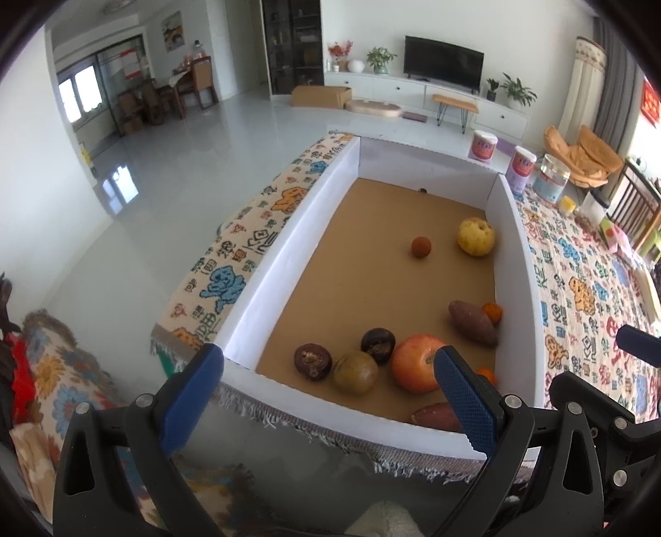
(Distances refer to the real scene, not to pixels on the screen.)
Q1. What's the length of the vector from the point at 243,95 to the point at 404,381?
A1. 451.7 cm

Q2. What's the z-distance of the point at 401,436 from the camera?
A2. 14.9 cm

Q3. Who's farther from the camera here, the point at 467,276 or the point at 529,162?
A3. the point at 529,162

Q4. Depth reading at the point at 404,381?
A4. 23.4 cm

